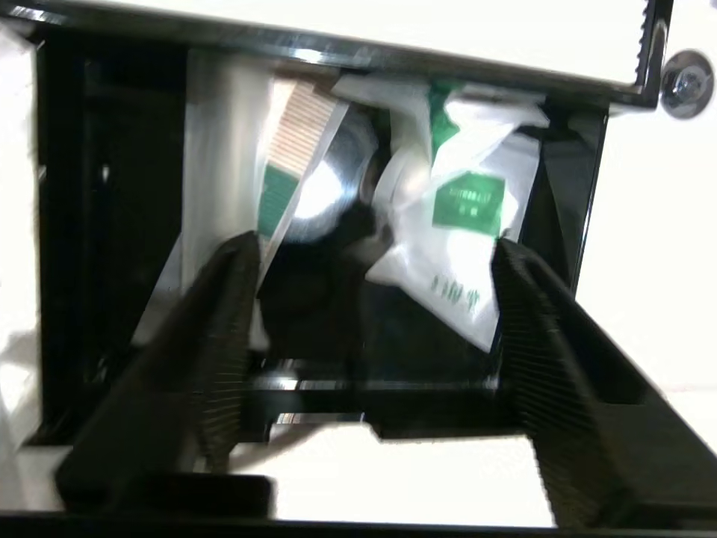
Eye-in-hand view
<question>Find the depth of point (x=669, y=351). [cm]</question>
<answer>Roughly 28.5 cm.</answer>
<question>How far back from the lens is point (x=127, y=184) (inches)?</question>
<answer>Roughly 7.7 in.</answer>
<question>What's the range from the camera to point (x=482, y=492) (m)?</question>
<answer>Roughly 0.265 m.</answer>
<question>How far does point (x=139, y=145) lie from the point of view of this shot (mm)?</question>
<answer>Roughly 195 mm.</answer>
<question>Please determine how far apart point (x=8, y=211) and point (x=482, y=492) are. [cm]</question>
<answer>Roughly 26.7 cm.</answer>
